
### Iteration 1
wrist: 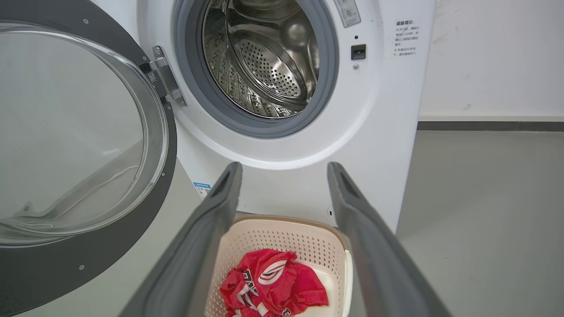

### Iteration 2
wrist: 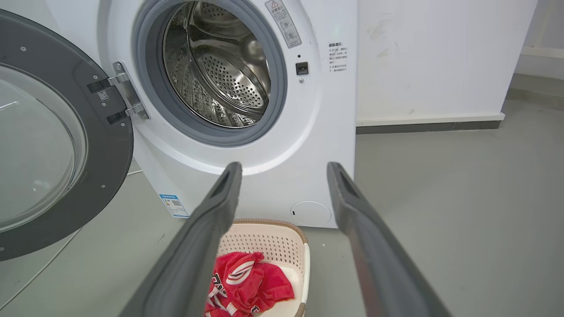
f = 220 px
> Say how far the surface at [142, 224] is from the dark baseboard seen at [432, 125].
129.0 centimetres
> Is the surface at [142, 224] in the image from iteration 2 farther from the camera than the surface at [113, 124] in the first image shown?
Yes
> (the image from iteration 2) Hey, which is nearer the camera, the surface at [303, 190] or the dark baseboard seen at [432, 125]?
The surface at [303, 190]
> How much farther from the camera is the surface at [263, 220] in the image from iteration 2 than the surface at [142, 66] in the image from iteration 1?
9.3 centimetres
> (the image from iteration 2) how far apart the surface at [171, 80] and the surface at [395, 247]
62.3 centimetres
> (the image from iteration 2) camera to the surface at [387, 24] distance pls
80.4 centimetres
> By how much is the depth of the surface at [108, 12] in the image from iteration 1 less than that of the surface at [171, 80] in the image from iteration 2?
12.6 centimetres
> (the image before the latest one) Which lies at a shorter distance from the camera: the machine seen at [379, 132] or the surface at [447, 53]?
The machine seen at [379, 132]
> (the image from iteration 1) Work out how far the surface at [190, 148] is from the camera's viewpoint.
60.5 centimetres
